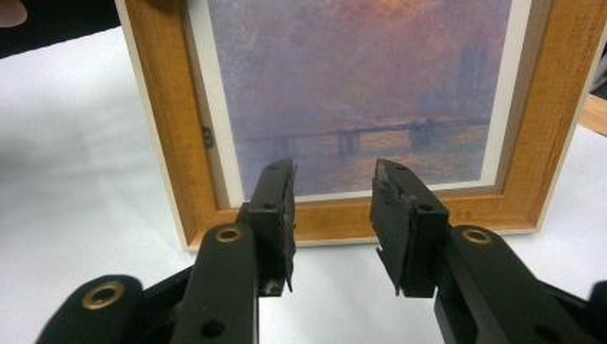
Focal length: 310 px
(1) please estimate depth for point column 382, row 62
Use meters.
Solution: Roughly 0.172 meters.
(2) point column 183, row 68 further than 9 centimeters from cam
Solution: yes
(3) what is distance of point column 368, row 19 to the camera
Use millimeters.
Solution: The depth is 162 millimeters.
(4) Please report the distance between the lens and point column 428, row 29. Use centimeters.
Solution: I'd say 16.5 centimeters.
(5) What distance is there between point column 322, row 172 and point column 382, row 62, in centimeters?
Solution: About 7.4 centimeters apart.
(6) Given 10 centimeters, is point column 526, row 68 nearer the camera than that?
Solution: no
